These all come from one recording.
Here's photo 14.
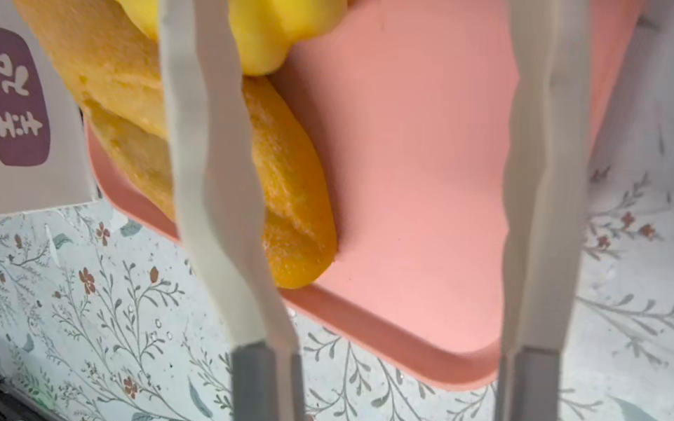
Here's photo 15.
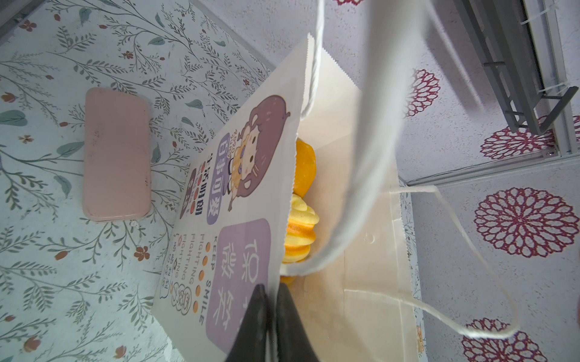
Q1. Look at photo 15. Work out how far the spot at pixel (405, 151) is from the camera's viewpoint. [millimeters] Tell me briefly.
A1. Looks like 762 mm.

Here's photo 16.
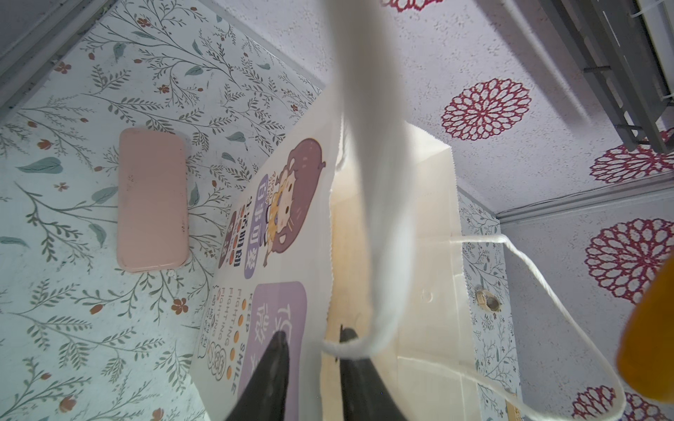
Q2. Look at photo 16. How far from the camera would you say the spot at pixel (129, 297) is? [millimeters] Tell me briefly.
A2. Close to 271 mm.

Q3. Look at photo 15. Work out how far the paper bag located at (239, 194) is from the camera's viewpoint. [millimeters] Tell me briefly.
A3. Roughly 144 mm.

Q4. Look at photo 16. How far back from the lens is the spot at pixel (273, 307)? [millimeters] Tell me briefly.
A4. Looks like 138 mm.

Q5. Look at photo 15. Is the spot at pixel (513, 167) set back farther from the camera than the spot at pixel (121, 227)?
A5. yes

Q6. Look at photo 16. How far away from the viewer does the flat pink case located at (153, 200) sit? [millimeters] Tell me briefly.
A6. The depth is 281 mm.

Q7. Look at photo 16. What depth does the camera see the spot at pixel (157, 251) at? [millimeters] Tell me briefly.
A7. 273 mm, roughly.

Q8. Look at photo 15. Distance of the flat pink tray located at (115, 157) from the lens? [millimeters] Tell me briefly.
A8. Looks like 260 mm.

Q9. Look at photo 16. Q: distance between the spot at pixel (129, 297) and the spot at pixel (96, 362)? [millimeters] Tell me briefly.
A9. Somewhere around 62 mm.

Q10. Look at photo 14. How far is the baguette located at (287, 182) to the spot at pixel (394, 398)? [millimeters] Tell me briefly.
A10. Roughly 103 mm.

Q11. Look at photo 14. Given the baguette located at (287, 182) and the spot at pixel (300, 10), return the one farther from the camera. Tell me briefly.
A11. The baguette located at (287, 182) is farther.

